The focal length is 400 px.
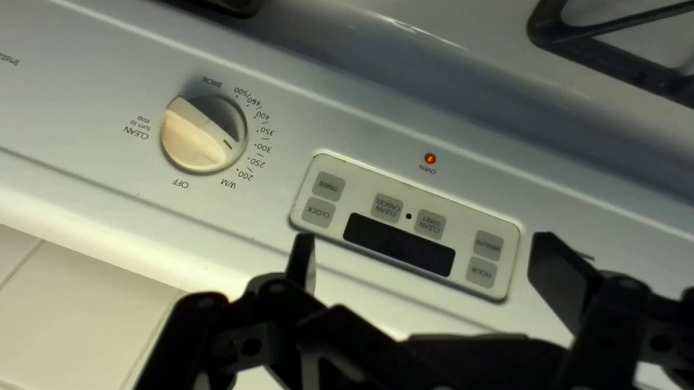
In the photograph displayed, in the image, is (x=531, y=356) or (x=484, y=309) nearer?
(x=531, y=356)

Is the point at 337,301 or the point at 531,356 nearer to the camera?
the point at 531,356

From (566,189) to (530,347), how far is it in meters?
0.216

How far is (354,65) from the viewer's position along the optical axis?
36.6cm

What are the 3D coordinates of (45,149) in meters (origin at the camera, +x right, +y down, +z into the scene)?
(-0.182, -0.027, 0.242)

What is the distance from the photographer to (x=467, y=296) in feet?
0.810

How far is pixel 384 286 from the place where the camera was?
9.59 inches

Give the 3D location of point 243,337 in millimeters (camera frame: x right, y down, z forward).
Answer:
(-29, 39, 111)

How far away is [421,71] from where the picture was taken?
0.376 m

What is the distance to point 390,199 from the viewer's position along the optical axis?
26.1cm

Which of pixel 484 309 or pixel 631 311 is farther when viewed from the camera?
pixel 484 309

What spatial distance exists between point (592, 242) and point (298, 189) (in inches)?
7.76

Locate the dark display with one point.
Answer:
[399,244]

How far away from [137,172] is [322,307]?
18.9 centimetres

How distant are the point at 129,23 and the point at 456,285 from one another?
27.6 cm

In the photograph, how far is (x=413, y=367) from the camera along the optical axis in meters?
0.075

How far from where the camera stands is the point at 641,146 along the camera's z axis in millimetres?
383

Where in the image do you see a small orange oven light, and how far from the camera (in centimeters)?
(429, 158), 26.9 centimeters

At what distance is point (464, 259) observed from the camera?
10.00 inches
